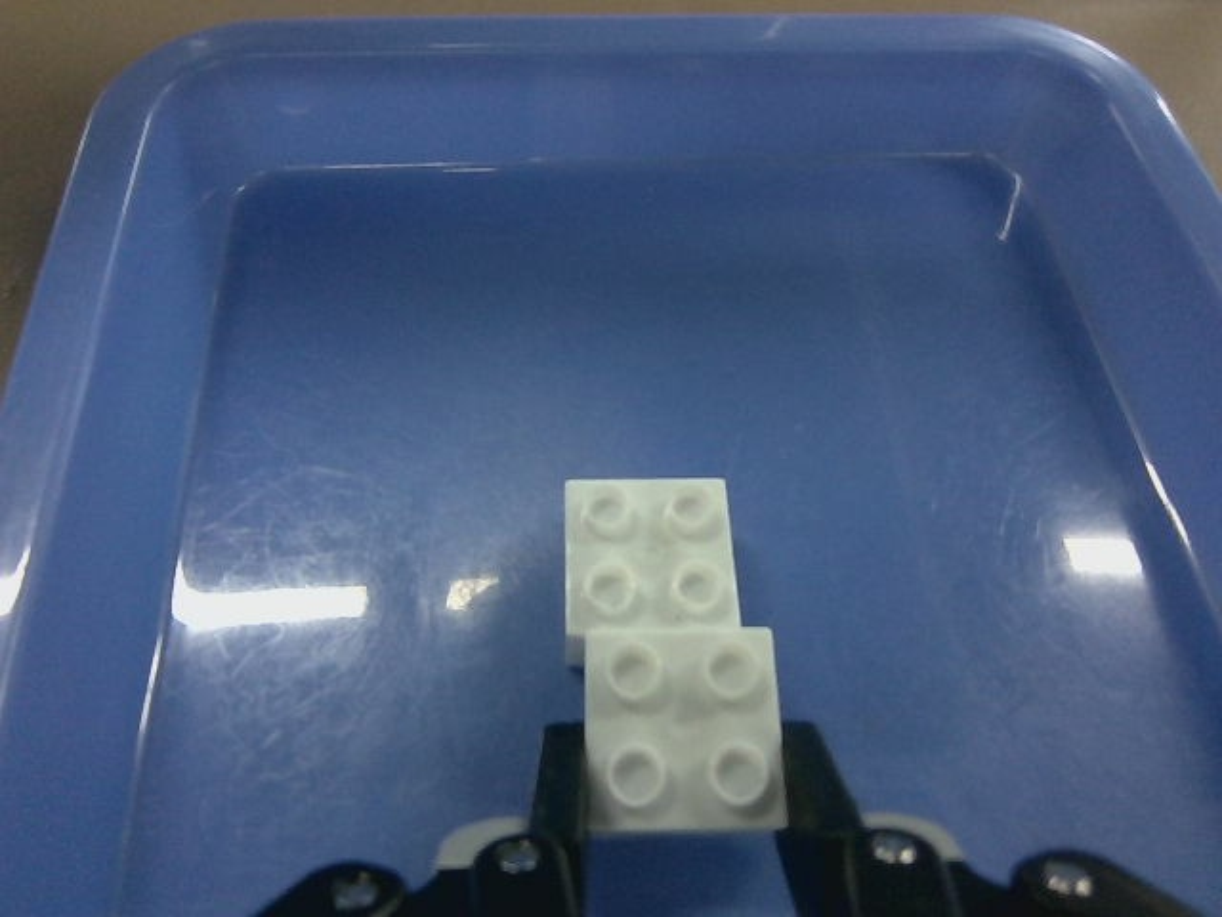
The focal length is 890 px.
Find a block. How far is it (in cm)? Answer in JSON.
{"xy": [680, 702], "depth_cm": 14.5}
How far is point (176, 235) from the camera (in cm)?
21.2
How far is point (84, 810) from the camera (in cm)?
15.2
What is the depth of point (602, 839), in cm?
16.0
